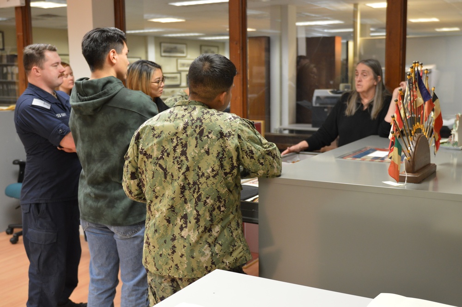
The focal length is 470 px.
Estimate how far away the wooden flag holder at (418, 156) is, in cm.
163.0
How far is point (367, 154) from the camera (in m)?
2.191
